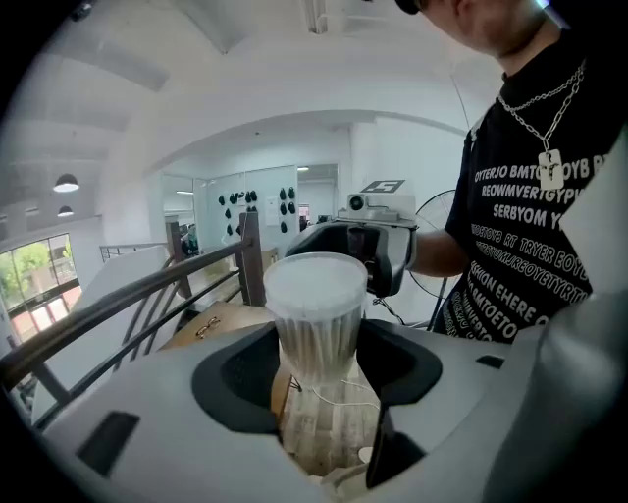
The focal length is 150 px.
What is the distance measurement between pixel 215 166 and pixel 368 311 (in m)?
4.487

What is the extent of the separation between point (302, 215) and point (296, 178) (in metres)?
3.835

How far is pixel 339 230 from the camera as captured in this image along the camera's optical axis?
0.538 ft

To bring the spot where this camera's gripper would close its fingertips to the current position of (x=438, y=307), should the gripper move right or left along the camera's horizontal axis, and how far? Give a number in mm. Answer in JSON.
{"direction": "right", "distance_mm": 993}

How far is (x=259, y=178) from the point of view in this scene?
122.64 inches

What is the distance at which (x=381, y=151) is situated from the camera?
3.488ft

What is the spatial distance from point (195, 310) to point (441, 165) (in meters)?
3.240

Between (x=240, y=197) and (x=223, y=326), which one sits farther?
(x=240, y=197)

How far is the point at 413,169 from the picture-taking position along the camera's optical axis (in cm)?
104.9

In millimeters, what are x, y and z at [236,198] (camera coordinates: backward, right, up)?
(-3267, -1891, 1271)

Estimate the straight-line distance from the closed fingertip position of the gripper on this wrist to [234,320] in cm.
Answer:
77.0

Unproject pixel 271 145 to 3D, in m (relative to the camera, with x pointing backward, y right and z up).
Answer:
(-2.838, -0.967, 2.348)

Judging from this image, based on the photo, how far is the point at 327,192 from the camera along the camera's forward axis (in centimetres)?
641.2

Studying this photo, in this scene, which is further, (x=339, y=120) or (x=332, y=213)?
(x=332, y=213)

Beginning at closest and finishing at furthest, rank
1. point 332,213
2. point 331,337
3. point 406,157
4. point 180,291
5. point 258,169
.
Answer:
1. point 331,337
2. point 406,157
3. point 180,291
4. point 258,169
5. point 332,213

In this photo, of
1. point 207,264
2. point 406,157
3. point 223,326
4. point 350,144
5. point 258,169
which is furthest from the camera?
point 258,169

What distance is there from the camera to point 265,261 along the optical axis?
121.36 inches

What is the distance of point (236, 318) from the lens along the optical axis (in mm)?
692

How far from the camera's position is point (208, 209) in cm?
339.6

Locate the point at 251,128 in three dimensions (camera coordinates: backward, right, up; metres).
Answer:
(-1.166, -0.629, 1.228)

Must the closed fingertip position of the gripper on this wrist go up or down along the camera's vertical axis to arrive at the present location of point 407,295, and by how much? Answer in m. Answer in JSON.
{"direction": "down", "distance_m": 0.405}

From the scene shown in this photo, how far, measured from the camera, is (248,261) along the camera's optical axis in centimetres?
145.5

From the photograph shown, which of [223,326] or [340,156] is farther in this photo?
[340,156]

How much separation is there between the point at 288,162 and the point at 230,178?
61.22 inches

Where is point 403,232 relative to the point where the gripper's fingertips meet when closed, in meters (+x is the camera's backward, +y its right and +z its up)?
(-0.024, 0.080, 0.072)

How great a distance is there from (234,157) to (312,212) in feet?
13.911

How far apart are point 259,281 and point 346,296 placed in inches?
66.34
